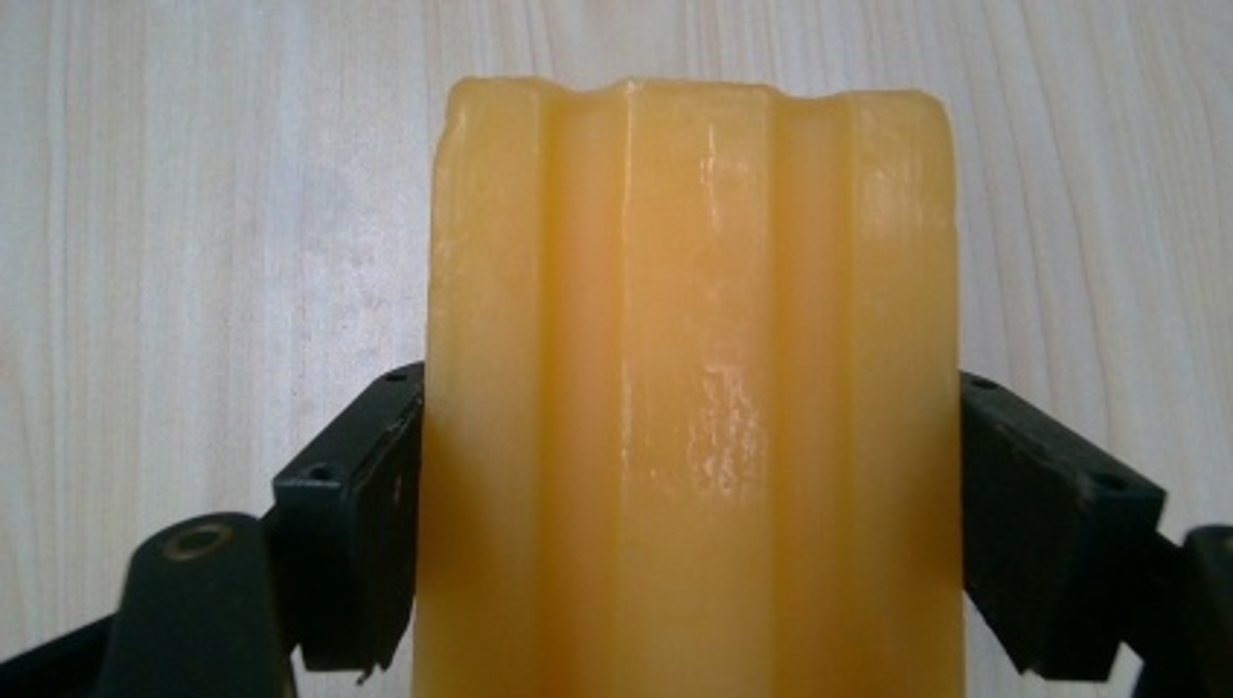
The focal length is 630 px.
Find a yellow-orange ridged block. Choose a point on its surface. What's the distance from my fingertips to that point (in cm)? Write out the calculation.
Where the fingertips would meet: at (665, 385), depth ≈ 11.2 cm
Yellow-orange ridged block: at (690, 487), depth ≈ 7.1 cm
Ahead = object depth - fingertip depth = 7.1 - 11.2 = -4.1 cm
Right of the fingertips ≈ 0.0 cm
Down from the fingertips ≈ 0.9 cm
Total distance = √(ahead² + right² + down²) = √((-4.1)² + 0.0² + 0.9²) = 4.2 cm
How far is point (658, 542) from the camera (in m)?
0.071
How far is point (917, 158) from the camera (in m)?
0.076
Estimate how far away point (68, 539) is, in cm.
16.8
